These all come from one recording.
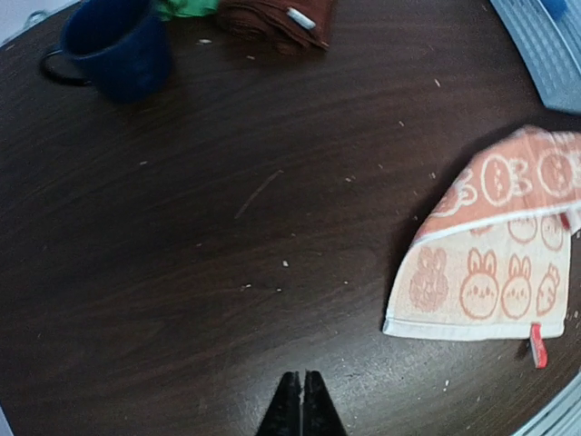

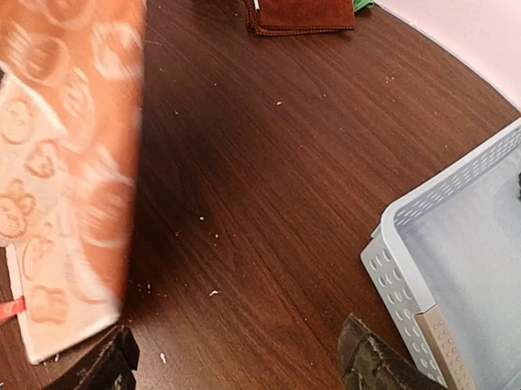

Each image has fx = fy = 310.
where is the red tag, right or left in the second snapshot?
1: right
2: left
2
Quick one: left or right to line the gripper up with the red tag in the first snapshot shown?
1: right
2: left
1
